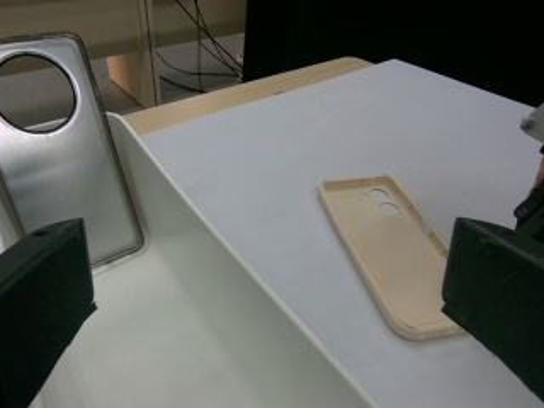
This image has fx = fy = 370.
sensor-to-point (157, 182) distance: 9.1 in.
point (187, 179) camera range: 14.5 in.
point (337, 90) distance to camera: 22.4 in.
depth of point (102, 204): 10.5 in.
distance camera to point (396, 65): 26.3 in.
distance between point (364, 36) and point (187, 179): 45.8 in.
point (364, 36) camera depth: 51.5 in.
point (340, 155) camera distance: 16.8 in.
